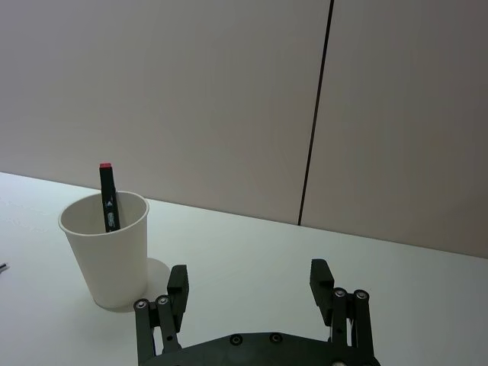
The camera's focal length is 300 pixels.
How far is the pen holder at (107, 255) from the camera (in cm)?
29.6
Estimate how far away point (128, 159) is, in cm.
54.1
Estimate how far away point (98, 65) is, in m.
0.47
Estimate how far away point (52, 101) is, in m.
0.53
